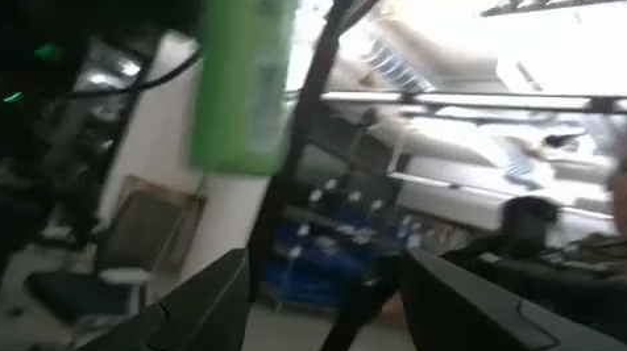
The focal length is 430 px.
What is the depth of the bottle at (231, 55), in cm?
13.0
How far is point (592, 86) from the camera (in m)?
2.469
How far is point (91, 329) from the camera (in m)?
2.173
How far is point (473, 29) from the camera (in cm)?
271.7
